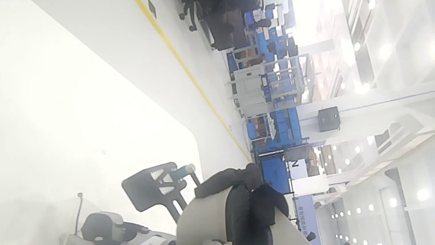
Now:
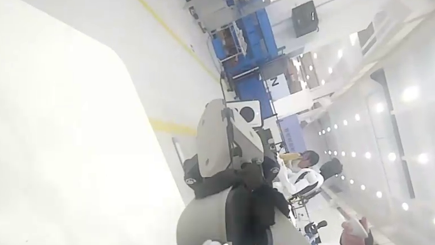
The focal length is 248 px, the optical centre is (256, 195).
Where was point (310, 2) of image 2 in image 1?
[334, 107]
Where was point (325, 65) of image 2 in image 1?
[343, 157]
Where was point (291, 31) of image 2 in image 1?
[316, 126]
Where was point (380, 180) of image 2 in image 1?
out of view
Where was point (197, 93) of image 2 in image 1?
[227, 163]
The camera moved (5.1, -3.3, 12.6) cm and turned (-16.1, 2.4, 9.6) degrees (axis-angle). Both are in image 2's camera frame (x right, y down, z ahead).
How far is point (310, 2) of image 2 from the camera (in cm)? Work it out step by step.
In image 1: (334, 107)
Lens distortion: small
Without the rotation = (334, 107) rotated by (16.1, -2.4, -9.6) degrees = (310, 6)
Shift in y = 6 - 2 = 4 px, too small to triangulate
Estimated depth ≈ 453.7 cm
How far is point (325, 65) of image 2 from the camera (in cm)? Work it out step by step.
In image 1: (343, 157)
Lens distortion: small
Without the rotation = (343, 157) rotated by (16.1, -2.4, -9.6) degrees = (325, 67)
Shift in y = 67 - 65 = 2 px, too small to triangulate
Estimated depth ≈ 633.3 cm
